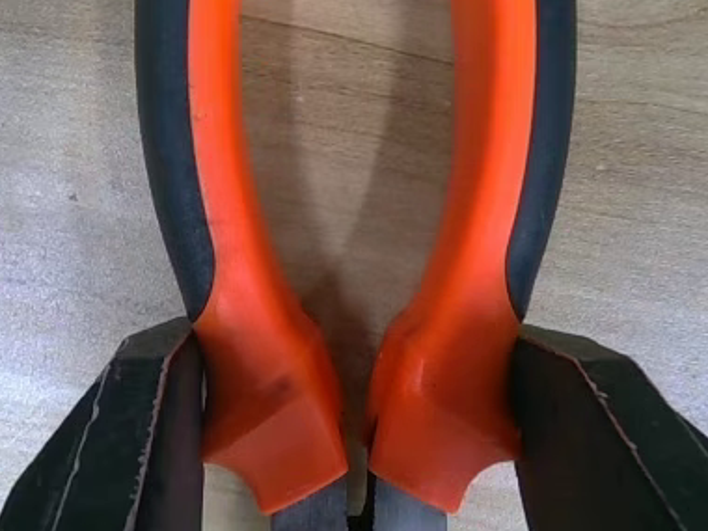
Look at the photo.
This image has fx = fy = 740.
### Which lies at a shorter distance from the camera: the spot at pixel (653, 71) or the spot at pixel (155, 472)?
spot at pixel (155, 472)

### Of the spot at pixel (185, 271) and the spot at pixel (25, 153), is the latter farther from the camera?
yes

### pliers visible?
yes

